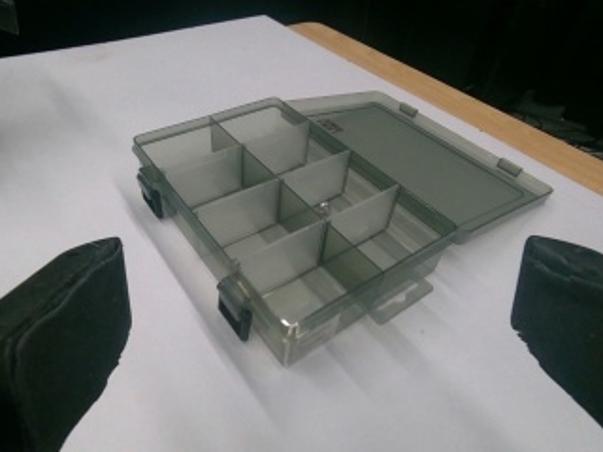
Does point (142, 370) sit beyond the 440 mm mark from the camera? No
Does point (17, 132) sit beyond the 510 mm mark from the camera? No
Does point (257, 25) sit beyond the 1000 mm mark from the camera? No
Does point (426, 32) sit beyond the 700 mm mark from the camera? Yes
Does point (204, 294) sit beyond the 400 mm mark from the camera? No
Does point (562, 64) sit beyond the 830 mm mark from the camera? Yes
